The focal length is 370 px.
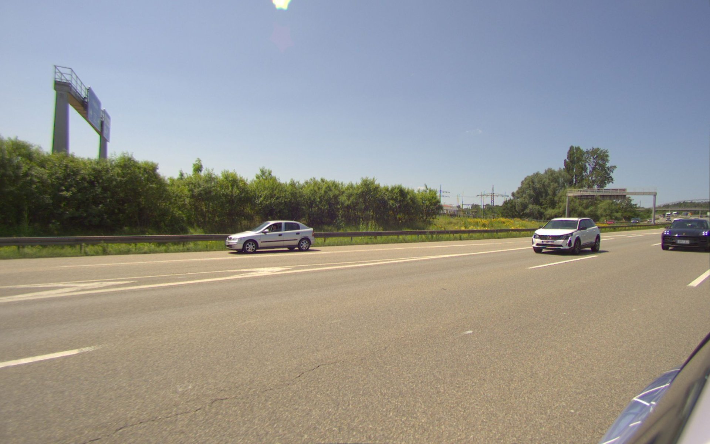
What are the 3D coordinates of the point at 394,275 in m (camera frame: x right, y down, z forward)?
(1.16, 1.46, 9.64)

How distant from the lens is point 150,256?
1480 centimetres

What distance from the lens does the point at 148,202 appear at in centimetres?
2206

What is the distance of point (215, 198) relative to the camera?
2262 centimetres

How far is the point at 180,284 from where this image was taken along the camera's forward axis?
323 inches

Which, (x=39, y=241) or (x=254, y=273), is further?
(x=39, y=241)

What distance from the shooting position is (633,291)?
24.9 feet

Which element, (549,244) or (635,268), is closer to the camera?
(635,268)

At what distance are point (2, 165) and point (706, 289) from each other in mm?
25622

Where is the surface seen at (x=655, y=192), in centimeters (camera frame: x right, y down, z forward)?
(6593, -535, 7937)

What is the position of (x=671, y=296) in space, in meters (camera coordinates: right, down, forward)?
(6.24, 1.48, 7.12)

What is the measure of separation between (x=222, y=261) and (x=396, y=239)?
14.2 m

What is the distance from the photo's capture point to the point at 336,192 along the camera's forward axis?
2871 centimetres

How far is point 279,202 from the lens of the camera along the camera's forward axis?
2443 centimetres

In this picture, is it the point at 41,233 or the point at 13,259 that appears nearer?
the point at 13,259

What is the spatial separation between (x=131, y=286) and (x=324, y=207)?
62.3 feet

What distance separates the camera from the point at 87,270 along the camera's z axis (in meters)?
10.5

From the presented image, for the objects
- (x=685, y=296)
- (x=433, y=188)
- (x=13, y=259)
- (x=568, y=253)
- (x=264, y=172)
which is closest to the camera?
(x=685, y=296)

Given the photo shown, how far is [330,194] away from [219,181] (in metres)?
8.40

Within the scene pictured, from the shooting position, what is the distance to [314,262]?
12.6 meters

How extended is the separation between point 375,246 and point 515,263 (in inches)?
347

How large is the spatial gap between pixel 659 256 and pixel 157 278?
18.2 meters

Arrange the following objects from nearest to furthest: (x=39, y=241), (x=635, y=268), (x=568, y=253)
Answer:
(x=635, y=268)
(x=39, y=241)
(x=568, y=253)
